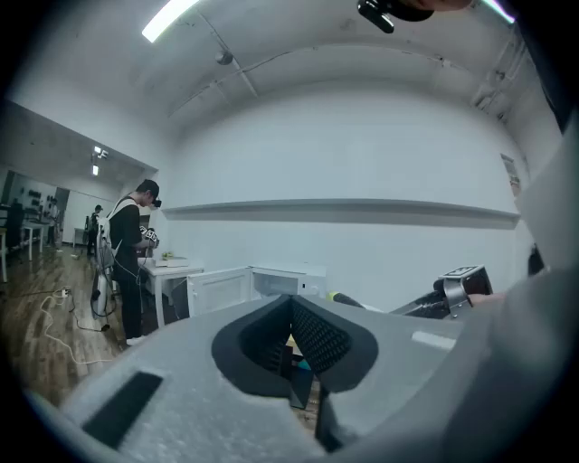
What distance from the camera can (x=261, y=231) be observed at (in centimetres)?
129.4

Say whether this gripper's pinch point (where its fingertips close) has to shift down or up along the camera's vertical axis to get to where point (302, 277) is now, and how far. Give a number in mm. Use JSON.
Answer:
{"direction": "down", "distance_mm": 196}

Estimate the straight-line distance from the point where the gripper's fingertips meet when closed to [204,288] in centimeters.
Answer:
58.6

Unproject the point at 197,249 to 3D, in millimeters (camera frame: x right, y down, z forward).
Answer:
(-1158, 243, 1517)

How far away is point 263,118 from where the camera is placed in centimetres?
129.0

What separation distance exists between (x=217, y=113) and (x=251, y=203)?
179.0cm

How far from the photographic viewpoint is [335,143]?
1.028 m

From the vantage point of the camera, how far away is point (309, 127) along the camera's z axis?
111.1 cm

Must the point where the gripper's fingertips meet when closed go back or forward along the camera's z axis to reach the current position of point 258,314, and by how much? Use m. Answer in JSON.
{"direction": "back", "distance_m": 0.034}

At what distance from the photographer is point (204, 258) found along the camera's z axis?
4.803 feet

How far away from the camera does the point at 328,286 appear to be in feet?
3.490

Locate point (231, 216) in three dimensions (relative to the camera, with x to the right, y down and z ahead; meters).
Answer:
(-0.641, -0.145, 1.418)

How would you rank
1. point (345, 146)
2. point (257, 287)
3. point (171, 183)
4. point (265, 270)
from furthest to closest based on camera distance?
1. point (171, 183)
2. point (345, 146)
3. point (257, 287)
4. point (265, 270)

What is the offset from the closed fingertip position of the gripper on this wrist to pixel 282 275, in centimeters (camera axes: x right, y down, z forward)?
(-4.8, 19.6, 61.4)

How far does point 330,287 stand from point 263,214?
896 mm

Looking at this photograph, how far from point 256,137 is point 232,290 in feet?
4.746

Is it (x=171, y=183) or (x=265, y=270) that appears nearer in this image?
(x=265, y=270)

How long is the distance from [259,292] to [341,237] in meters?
0.771

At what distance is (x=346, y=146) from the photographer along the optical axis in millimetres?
998

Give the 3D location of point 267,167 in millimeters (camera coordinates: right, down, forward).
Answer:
(-208, -573, 1182)

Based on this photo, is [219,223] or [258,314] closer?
[258,314]

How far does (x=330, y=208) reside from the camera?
3.751 feet

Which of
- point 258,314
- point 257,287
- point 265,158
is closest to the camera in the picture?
point 258,314

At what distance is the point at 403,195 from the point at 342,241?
1.978 feet

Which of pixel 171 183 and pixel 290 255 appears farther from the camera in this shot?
pixel 171 183

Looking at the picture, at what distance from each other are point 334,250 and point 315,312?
3.545ft

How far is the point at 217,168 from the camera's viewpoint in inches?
54.32
